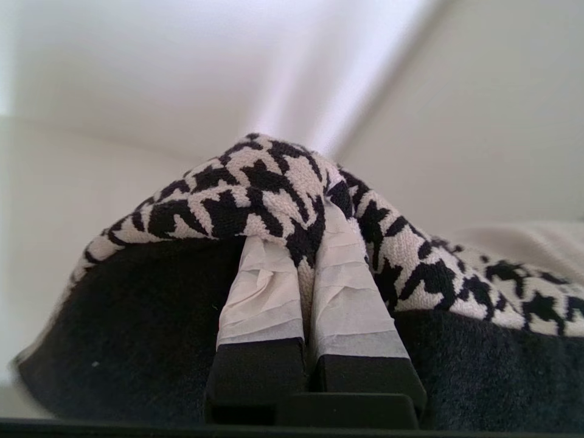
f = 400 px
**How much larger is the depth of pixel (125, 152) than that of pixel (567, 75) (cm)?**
About 13.3 cm.

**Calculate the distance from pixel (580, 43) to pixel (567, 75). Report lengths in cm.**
About 4.5 cm.

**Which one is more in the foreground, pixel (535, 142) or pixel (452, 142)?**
Pixel (535, 142).

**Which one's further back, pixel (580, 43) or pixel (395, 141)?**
Pixel (395, 141).

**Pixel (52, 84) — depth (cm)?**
About 60.8 cm.

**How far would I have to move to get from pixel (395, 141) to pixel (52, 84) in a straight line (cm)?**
About 66.6 cm.

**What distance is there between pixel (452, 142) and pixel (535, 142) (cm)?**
About 14.8 cm.

